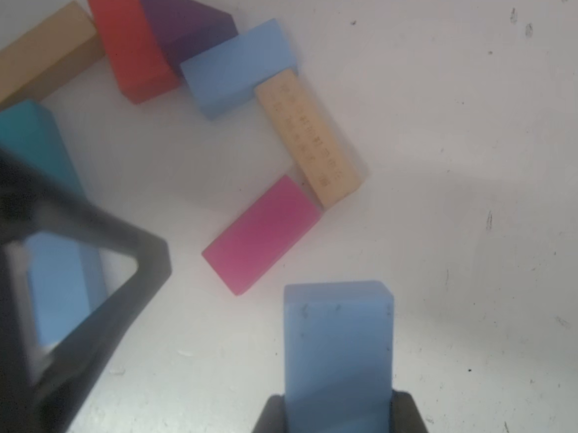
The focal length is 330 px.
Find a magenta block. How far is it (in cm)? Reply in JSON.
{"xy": [274, 223], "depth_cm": 16.7}
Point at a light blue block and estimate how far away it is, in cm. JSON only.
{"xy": [327, 410], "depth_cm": 7.8}
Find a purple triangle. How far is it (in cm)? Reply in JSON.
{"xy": [191, 27], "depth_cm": 16.9}
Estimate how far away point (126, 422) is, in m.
0.17
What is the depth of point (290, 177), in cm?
18.9
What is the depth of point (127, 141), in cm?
18.9
